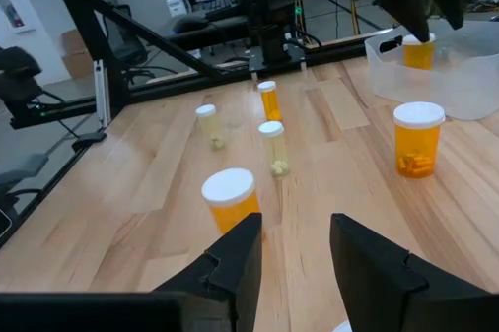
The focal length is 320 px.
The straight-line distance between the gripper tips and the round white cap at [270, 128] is 25cm.
